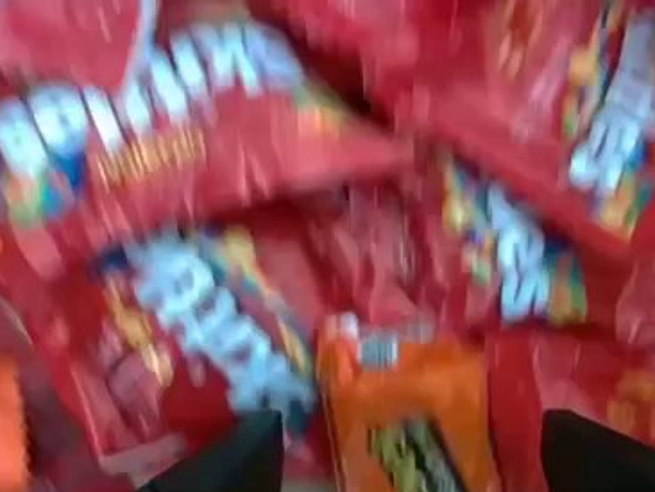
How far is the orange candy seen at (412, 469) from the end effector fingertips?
0.8 cm.
